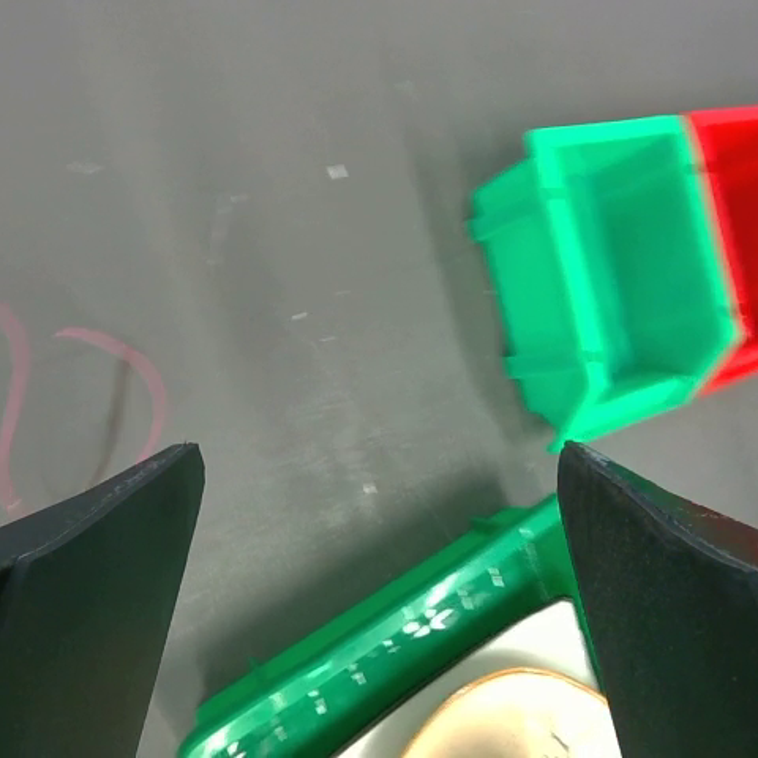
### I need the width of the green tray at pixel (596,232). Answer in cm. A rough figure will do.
13

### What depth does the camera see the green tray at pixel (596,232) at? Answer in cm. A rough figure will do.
44

